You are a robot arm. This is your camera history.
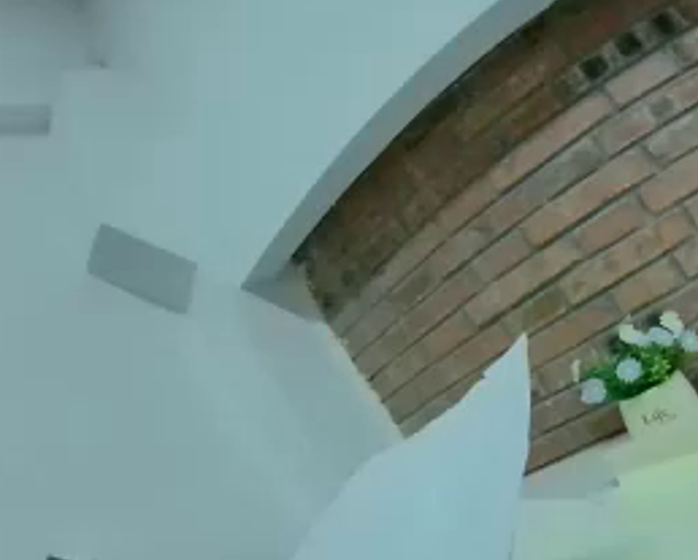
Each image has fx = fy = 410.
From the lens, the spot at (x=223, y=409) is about 78.8 centimetres away.
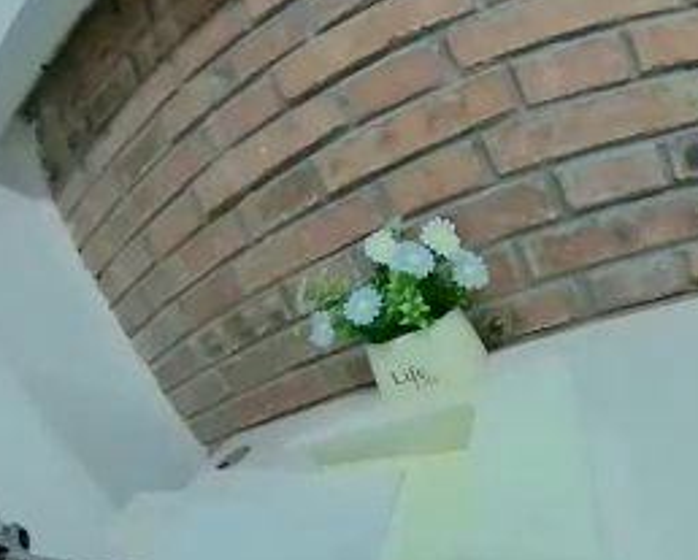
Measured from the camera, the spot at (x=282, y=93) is 52.1 centimetres away.
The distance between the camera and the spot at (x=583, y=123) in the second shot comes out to 38.1 centimetres.
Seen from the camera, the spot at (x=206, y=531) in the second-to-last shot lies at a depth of 63.0 centimetres.
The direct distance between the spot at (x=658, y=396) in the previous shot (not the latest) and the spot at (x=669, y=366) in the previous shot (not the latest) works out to 5.2 centimetres.
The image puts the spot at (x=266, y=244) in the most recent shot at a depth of 57.9 centimetres.
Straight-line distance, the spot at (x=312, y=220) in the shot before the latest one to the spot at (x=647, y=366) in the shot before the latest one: 67.4 centimetres.
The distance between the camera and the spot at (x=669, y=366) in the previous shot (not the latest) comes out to 43.1 centimetres.
